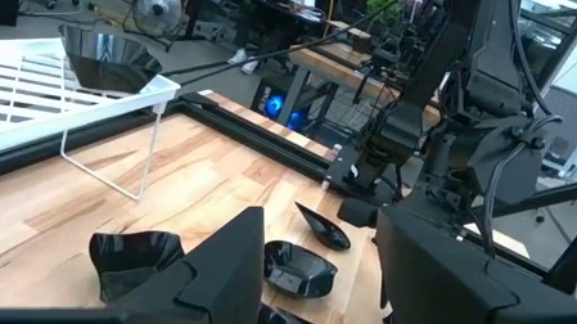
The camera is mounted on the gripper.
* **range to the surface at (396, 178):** 75.1 cm.
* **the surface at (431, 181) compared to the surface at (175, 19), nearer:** The surface at (431, 181).
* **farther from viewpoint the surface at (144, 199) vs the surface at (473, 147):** The surface at (144, 199).
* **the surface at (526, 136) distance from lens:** 43.5 cm.
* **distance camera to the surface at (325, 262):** 49.1 cm.
